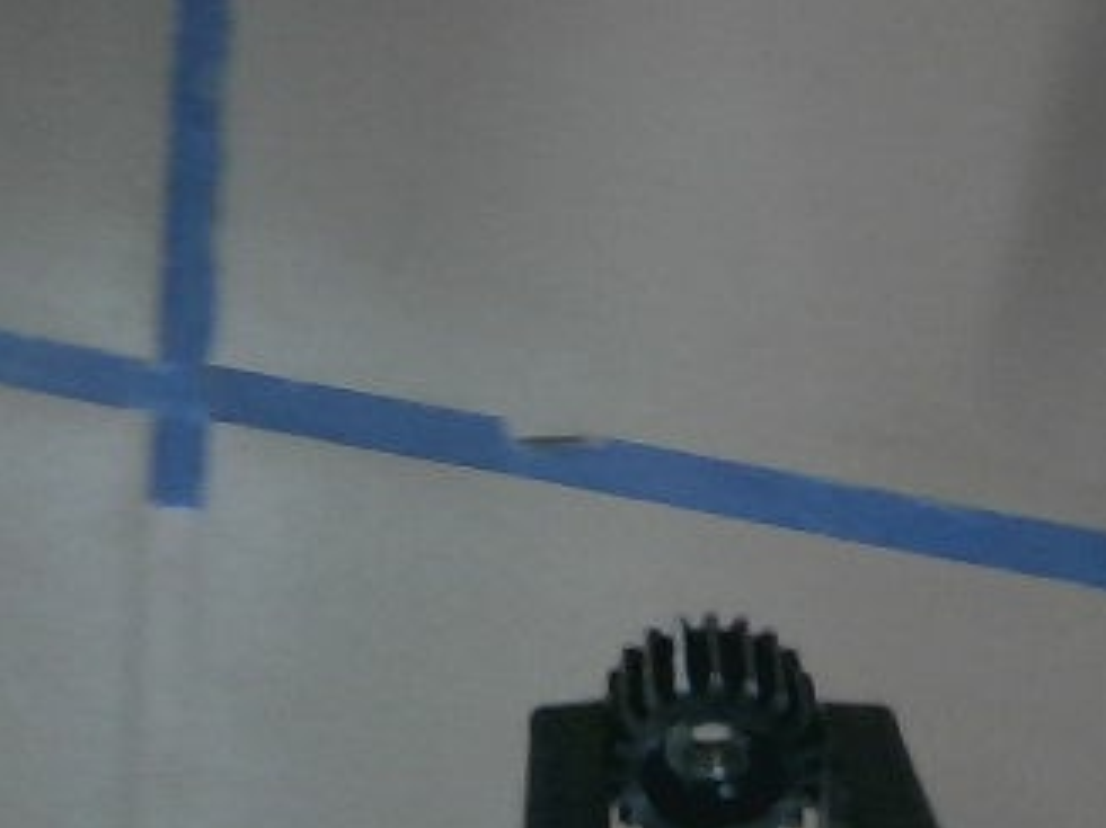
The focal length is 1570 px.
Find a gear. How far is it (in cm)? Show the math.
Location: (711, 704)
Endpoints: (616, 743), (818, 729)
Size in the image = √((818 - 616)² + (743 - 729)²) = 202 px
Real size ≈ 1.9 cm
Depth = focal length × real size / size in the image = 1570 × 1.9 / 202 = 14.8 cm
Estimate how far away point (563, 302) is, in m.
0.252
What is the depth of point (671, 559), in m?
0.261
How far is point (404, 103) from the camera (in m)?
0.247
